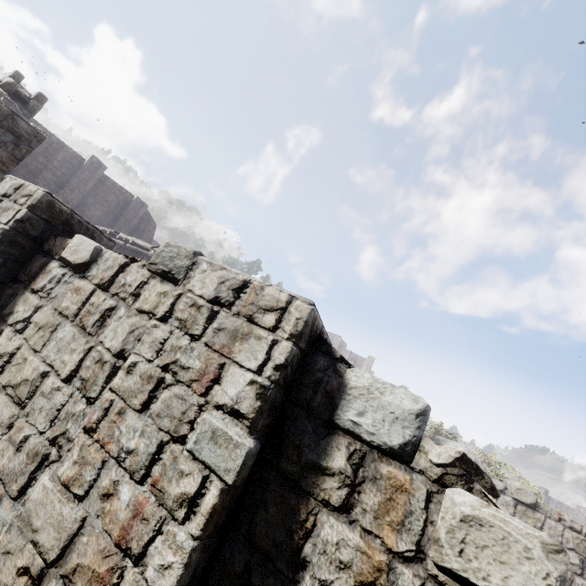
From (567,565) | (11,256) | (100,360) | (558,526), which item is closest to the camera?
(567,565)

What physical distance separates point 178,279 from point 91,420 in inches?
58.0

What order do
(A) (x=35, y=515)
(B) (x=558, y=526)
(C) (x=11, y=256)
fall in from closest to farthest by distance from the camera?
(A) (x=35, y=515) → (C) (x=11, y=256) → (B) (x=558, y=526)

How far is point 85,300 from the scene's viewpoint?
346 centimetres

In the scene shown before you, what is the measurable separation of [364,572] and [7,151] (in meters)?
8.56

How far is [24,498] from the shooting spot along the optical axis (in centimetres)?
257

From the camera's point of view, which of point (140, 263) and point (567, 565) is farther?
point (140, 263)

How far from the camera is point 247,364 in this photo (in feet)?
7.10

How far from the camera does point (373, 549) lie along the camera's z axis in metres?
1.84

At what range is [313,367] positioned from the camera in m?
2.43

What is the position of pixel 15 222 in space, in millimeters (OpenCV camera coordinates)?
(-3688, -930, 3889)

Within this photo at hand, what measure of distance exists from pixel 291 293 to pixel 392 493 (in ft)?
5.05

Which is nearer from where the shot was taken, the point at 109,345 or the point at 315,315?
the point at 315,315

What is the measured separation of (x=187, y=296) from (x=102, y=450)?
4.27 ft

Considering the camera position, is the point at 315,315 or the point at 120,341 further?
the point at 120,341

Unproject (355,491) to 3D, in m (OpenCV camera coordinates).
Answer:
(0.43, 1.35, 2.00)

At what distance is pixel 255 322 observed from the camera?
2.30 meters

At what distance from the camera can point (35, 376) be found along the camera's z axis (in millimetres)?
3150

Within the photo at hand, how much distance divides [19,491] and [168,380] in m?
1.87

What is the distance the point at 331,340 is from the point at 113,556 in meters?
69.0

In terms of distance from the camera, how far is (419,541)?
1.81m

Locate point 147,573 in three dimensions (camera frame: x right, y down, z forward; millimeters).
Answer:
(-866, 1674, 1748)

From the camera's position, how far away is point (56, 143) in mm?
21453
